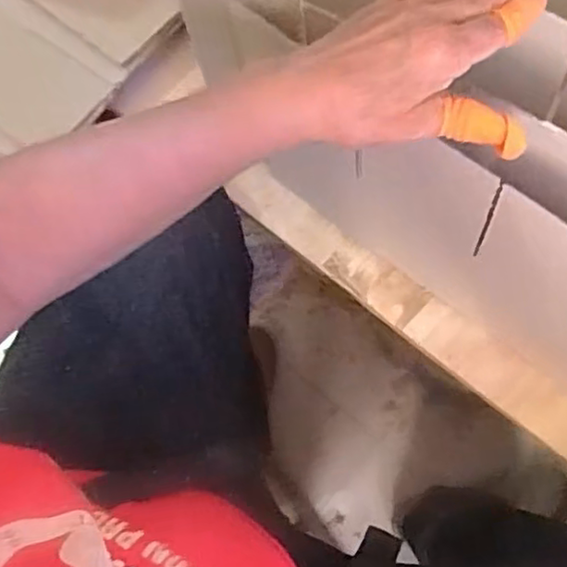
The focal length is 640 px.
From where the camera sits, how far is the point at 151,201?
0.371 m

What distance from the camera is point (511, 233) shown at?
0.416 meters

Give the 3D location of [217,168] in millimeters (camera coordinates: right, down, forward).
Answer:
(-31, -58, 367)

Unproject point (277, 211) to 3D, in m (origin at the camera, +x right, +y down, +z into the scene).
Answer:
(0.000, -0.063, 0.620)

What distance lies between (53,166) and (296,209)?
0.283m

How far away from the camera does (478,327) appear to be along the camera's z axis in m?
0.536

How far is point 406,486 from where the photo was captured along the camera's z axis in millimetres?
813

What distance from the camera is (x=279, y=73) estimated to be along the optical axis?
1.179ft

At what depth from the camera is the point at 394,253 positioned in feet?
1.913

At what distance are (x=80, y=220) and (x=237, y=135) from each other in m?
0.094

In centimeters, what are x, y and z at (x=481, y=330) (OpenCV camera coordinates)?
(17.4, 4.2, 53.4)

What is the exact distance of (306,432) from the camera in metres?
0.872

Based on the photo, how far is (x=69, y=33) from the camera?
2.206 feet

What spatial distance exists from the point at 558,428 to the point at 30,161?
0.421 metres

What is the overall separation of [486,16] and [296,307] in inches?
24.80

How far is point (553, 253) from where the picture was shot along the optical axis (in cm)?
39.2
